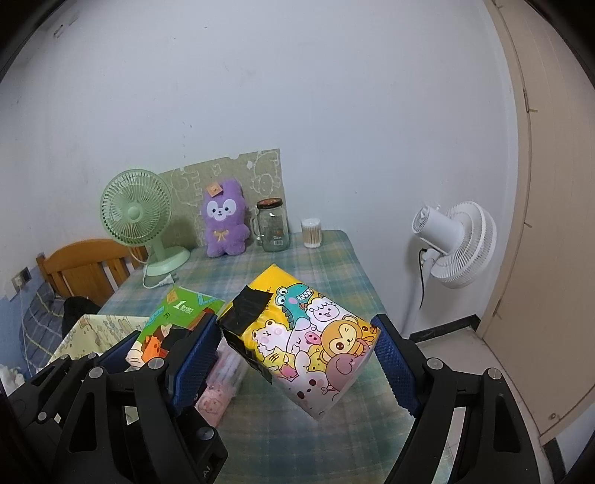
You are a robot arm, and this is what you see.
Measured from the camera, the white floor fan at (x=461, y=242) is 549 millimetres away.
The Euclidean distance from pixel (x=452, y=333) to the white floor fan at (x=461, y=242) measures 839 millimetres.
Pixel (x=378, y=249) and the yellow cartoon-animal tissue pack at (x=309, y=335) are 759 millimetres apart.
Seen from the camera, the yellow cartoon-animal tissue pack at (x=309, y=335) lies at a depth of 98 millimetres.
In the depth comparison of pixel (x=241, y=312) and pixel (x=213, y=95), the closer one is pixel (x=241, y=312).
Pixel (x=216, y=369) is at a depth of 279 millimetres.
